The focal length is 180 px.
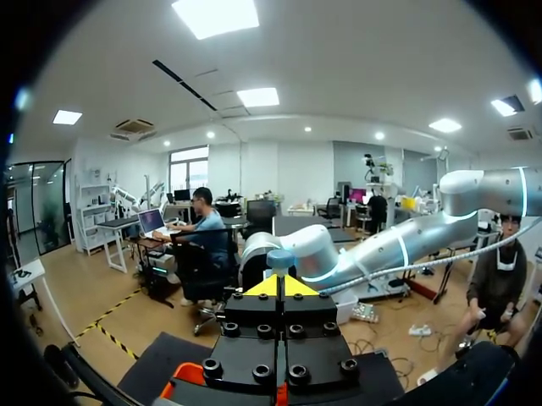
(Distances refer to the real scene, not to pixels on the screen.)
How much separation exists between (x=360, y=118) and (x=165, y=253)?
4189 millimetres

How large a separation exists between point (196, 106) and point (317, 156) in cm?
340.4

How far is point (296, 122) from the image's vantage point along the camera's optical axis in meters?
3.43

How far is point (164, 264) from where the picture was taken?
189.1 centimetres

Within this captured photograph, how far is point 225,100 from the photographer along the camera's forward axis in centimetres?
241.0

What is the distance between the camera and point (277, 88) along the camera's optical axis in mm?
2162

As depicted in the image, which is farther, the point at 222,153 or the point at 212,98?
the point at 222,153

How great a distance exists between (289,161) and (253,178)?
107.2cm

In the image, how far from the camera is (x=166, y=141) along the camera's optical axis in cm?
389.0

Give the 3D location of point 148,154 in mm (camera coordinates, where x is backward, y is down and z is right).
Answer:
(-4363, -1817, -4155)

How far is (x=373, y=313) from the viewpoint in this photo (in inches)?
53.31

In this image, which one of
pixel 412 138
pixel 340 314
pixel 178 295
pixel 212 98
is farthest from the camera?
pixel 412 138

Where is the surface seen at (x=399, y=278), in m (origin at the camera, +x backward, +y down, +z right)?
(-1.760, 0.833, 1.478)

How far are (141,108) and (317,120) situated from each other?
10.888 ft

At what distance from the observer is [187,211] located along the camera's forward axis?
4.72m

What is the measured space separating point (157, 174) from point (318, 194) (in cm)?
522.8

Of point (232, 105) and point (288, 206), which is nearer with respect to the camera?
point (232, 105)

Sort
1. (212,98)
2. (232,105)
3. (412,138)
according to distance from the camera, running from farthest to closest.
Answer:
(412,138), (232,105), (212,98)

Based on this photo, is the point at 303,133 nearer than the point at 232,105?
No

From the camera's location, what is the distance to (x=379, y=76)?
151.7cm

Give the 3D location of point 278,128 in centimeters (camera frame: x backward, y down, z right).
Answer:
(-390.3, -193.8, -4.1)

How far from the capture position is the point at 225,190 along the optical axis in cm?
503.4

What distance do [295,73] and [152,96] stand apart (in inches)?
80.67
